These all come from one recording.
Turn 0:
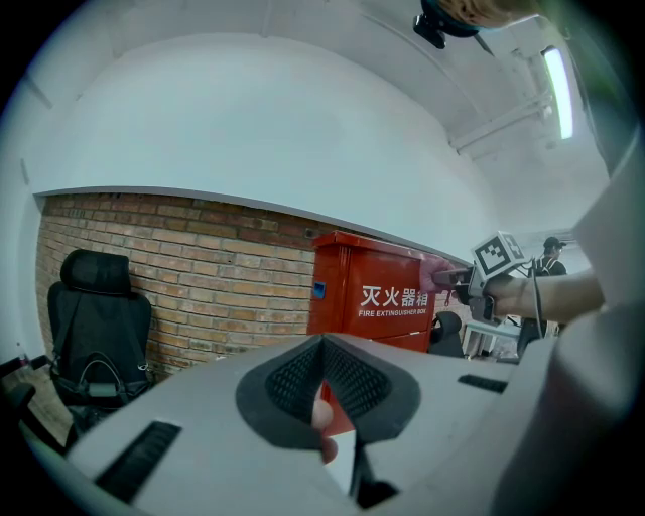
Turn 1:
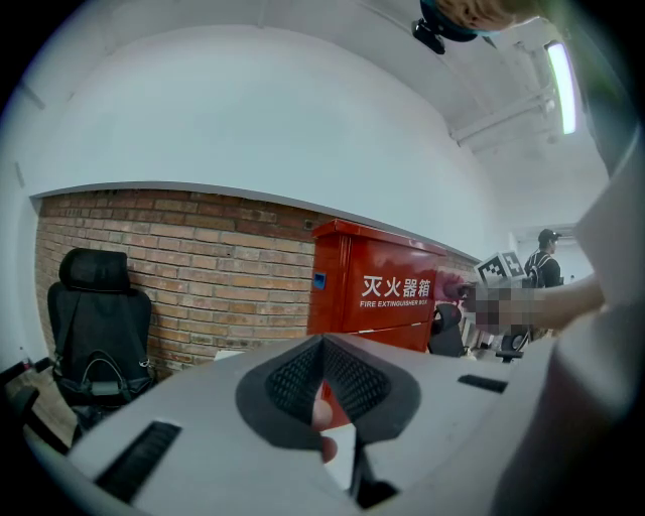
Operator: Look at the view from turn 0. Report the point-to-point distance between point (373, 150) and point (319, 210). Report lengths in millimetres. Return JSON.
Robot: {"estimate_mm": 500}
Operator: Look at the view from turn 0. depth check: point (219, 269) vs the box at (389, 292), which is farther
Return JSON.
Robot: {"estimate": "point (219, 269)"}
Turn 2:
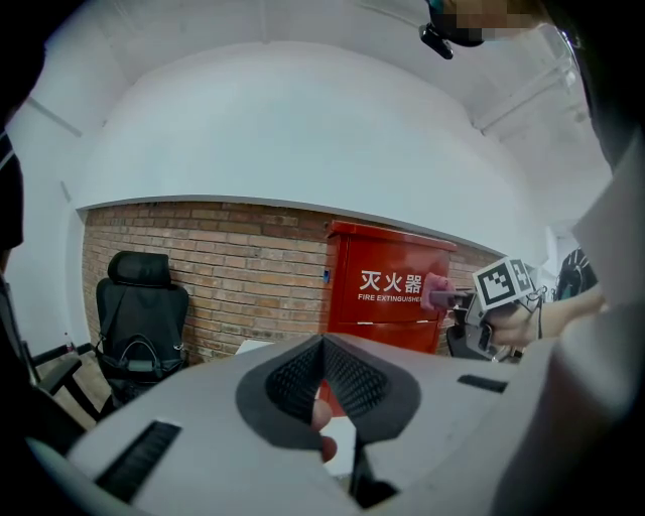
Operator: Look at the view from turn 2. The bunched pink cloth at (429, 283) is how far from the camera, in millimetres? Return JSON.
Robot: {"estimate_mm": 302}
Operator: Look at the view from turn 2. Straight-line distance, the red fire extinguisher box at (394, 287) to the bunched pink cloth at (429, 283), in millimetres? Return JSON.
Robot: {"estimate_mm": 82}
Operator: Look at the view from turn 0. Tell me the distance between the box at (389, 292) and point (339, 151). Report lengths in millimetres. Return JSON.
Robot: {"estimate_mm": 664}
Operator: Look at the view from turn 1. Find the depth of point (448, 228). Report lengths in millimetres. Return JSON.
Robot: {"estimate_mm": 946}
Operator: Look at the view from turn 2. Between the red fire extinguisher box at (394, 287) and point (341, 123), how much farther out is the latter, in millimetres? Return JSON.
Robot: {"estimate_mm": 288}
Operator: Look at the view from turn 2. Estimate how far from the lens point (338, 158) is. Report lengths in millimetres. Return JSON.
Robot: {"estimate_mm": 624}
